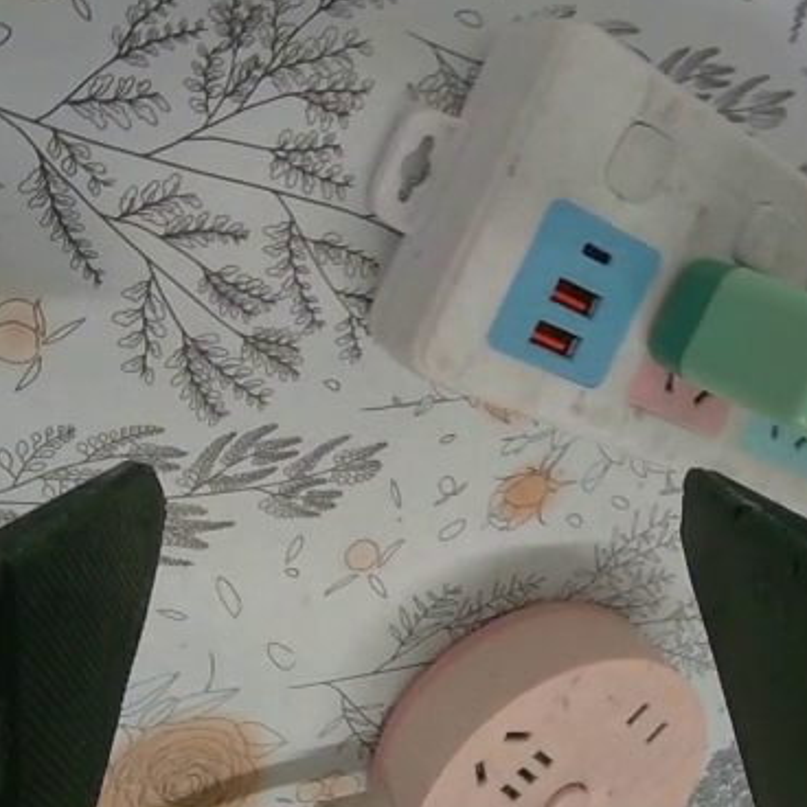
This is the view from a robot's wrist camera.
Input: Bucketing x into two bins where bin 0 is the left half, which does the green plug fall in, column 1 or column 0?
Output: column 1
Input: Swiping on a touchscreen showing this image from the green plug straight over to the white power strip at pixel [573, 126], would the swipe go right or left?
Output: left
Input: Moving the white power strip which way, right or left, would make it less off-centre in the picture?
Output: left
